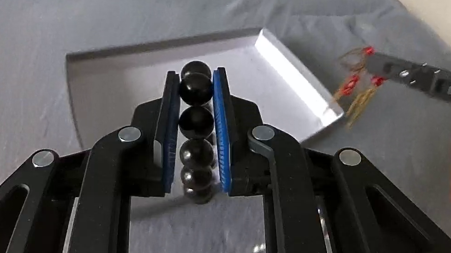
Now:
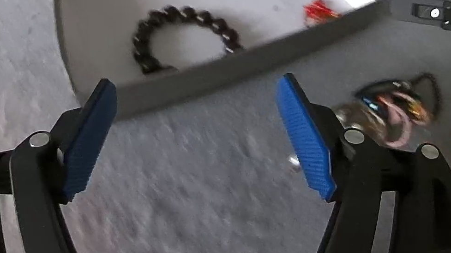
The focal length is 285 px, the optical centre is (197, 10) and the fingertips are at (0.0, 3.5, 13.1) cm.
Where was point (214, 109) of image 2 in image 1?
[201, 212]
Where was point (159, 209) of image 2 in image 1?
out of view
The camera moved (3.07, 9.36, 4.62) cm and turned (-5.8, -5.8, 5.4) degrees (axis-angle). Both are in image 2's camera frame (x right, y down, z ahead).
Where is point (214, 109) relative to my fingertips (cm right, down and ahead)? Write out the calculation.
In image 1: (201, 212)
Lens distortion: too large to triangulate
Depth: about 18.0 cm
Right of the camera: about 1.1 cm
Down from the camera: about 6.6 cm
From the fingertips = (right, down, depth) - fingertips = (1.1, 6.6, 18.0) - (0.0, 3.5, 13.1) = (1.1, 3.1, 4.9) cm
Would closing now pinch that exact spot? no
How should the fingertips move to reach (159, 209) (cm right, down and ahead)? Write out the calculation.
In image 1: out of view, so can't triangulate
Depth: about 12.4 cm
Right of the camera: about -2.0 cm
Down from the camera: about 10.7 cm
From the fingertips = (right, down, depth) - fingertips = (-2.0, 10.7, 12.4) - (0.0, 3.5, 13.1) = (-2.0, 7.2, -0.7) cm
Would closing now pinch that exact spot? no
